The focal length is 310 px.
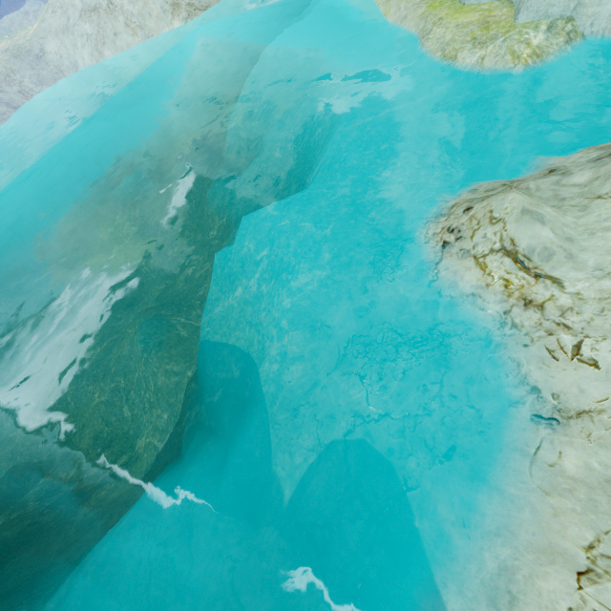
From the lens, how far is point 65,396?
15.4 metres

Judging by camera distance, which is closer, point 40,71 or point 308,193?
point 308,193

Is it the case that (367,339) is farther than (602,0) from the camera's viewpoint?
No

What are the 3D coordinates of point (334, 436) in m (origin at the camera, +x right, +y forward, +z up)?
(0.51, 5.39, -2.32)

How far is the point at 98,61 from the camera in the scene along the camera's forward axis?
2684 centimetres

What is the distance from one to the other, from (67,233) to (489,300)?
84.2 feet

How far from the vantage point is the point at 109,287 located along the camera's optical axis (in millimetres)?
20125

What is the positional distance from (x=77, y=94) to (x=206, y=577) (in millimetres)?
37272

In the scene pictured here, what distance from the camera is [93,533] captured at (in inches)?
376

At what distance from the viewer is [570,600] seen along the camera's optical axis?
9.82 ft

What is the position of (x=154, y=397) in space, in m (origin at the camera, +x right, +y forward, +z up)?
(-6.23, 12.57, -3.79)

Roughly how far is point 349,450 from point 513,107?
9.56m

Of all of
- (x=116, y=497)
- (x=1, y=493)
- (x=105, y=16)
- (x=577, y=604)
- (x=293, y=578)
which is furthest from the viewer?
(x=105, y=16)

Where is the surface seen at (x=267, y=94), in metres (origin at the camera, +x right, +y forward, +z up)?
(-2.14, 17.34, 11.95)

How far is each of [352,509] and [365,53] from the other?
17324 mm

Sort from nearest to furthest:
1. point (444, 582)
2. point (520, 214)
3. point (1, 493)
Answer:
point (444, 582) → point (520, 214) → point (1, 493)

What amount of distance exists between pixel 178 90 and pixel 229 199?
16.0m

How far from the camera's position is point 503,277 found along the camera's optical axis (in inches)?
198

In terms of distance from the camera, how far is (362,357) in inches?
231

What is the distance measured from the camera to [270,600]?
4.53 m

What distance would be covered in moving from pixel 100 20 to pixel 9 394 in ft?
101

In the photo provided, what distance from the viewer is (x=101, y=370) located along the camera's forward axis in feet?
48.6
